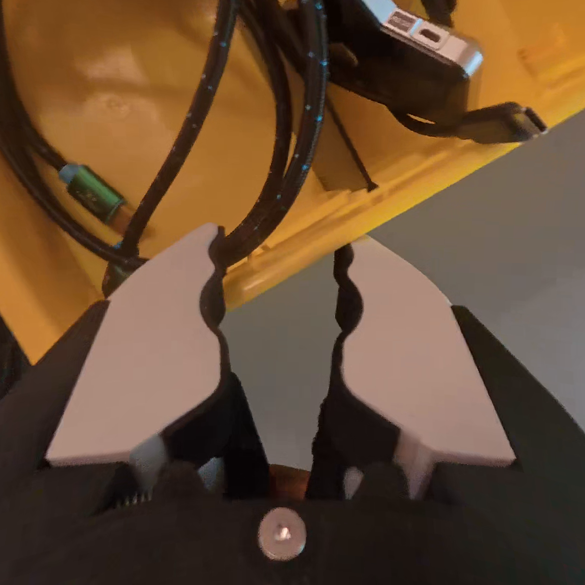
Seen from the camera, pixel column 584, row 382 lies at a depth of 24.8cm.
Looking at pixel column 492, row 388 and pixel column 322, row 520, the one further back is pixel column 492, row 388.
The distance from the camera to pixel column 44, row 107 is 18.7cm.
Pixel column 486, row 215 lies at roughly 22.6cm from the camera.
